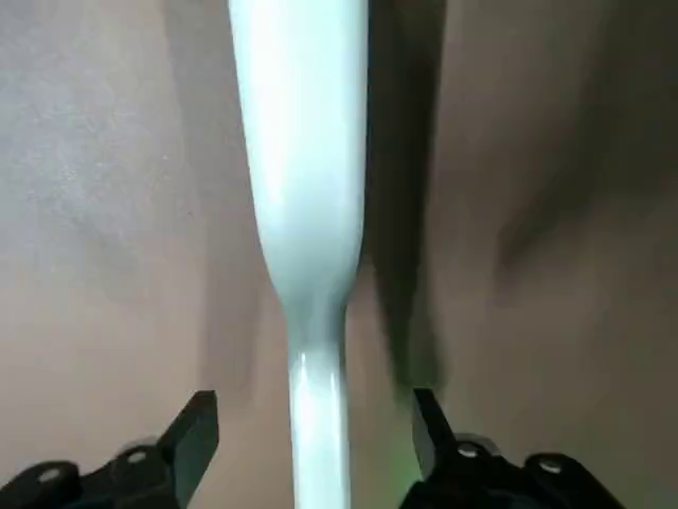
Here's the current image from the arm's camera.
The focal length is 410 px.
> closest to cam between the spot at pixel <3, 230> and the spot at pixel <292, 88>?
the spot at pixel <292, 88>
> closest to cam between the spot at pixel <655, 167> and the spot at pixel <342, 297>?
the spot at pixel <342, 297>
> closest to cam between the spot at pixel <489, 357> and the spot at pixel <31, 220>?
the spot at pixel <31, 220>
> The spot at pixel <467, 216>: less than 9.6 cm from camera?
no
> Can you estimate how far the spot at pixel <292, 88> is from the spot at pixel <31, 220>? I need it in centimetres.
16.1 cm
